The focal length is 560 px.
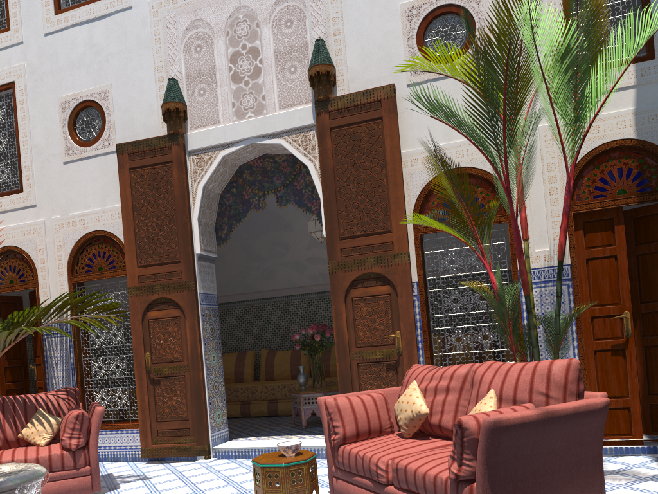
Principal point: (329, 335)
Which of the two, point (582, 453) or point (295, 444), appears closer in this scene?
point (582, 453)

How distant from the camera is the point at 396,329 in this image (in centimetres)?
382

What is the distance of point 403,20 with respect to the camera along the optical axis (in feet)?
12.5

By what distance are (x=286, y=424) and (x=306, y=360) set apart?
46.8 inches

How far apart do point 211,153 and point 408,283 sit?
1843 mm

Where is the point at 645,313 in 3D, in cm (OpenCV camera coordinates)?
(198, -14, 352)

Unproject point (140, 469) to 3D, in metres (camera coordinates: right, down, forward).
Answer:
(-1.42, 1.00, 4.25)

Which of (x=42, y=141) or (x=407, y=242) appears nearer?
(x=407, y=242)

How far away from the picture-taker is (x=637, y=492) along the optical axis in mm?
2683

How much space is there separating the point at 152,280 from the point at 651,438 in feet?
11.9

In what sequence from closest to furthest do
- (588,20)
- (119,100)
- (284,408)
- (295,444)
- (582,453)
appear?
(582,453) → (295,444) → (588,20) → (119,100) → (284,408)

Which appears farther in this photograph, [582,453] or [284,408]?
[284,408]

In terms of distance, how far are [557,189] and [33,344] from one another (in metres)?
4.49

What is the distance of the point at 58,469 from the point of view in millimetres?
3434

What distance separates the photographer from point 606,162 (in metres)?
3.46

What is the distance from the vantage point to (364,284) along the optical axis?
3.88 meters

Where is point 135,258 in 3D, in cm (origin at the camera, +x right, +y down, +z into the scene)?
(-152, -61, 441)

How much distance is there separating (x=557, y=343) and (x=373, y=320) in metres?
1.35

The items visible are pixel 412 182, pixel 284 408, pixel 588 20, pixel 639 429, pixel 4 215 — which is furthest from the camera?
pixel 284 408

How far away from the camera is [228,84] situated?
4.24m

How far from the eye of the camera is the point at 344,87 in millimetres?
3956

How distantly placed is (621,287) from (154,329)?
3.30m

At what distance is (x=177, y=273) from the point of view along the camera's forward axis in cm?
433
